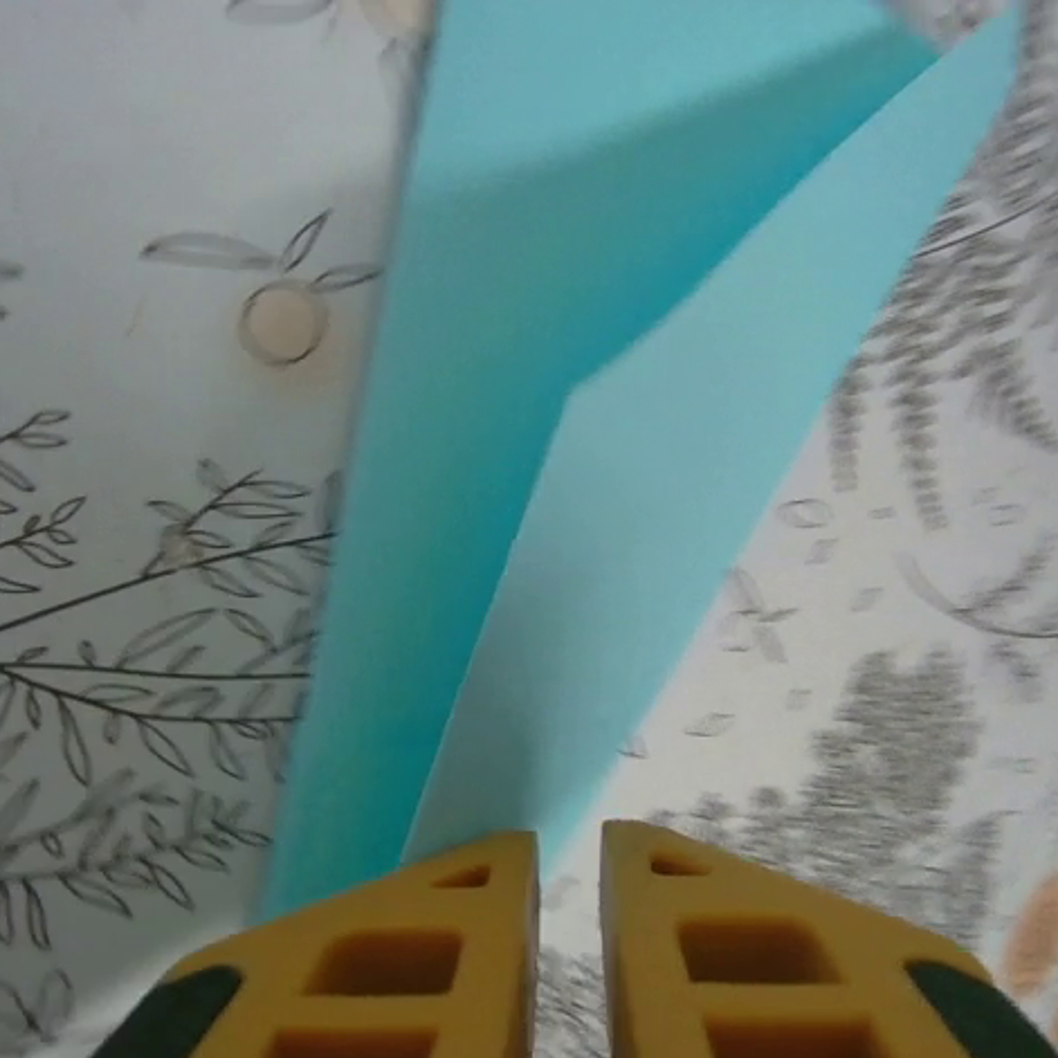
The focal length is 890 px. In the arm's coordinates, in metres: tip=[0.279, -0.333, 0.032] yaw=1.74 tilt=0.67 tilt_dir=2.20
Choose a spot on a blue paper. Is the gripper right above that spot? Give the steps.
Blue paper: pixel (603, 144)
Going straight down, the gripper lands at: (492, 811)
Offset right in the picture ≈ 0.017 m
Offset up in the picture ≈ 0.078 m
Picture right, in the arm's axes = (cos(yaw), sin(yaw)) = (cos(1.74), sin(1.74)) = (-0.168, 0.986)
Picture up, in the arm's axes = (-sin(yaw), cos(yaw)) = (-0.986, -0.168)
Move = offset right × picture right + offset up × picture up = 0.017 × (-0.168, 0.986) + 0.078 × (-0.986, -0.168) = (-0.080, 0.004) m
Target = tip + move = (0.279, -0.333) + (-0.080, 0.004) = (0.199, -0.329) m
Length of the move = √((-0.080)² + 0.004²) = 0.080 m
Lined up (within 0.02 m)? 0.080 ≥ 0.02, so no
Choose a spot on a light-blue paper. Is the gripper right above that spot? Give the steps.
Light-blue paper: pixel (663, 219)
Going straight down, the gripper lands at: (492, 811)
Offset right in the picture ≈ 0.026 m
Offset up in the picture ≈ 0.071 m
Picture right, in the arm's axes = (cos(yaw), sin(yaw)) = (cos(1.74), sin(1.74)) = (-0.168, 0.986)
Picture up, in the arm's axes = (-sin(yaw), cos(yaw)) = (-0.986, -0.168)
Move = offset right × picture right + offset up × picture up = 0.026 × (-0.168, 0.986) + 0.071 × (-0.986, -0.168) = (-0.074, 0.014) m
Target = tip + move = (0.279, -0.333) + (-0.074, 0.014) = (0.205, -0.319) m
Length of the move = √((-0.074)² + 0.014²) = 0.075 m
Lined up (within 0.02 m)? 0.075 ≥ 0.02, so no
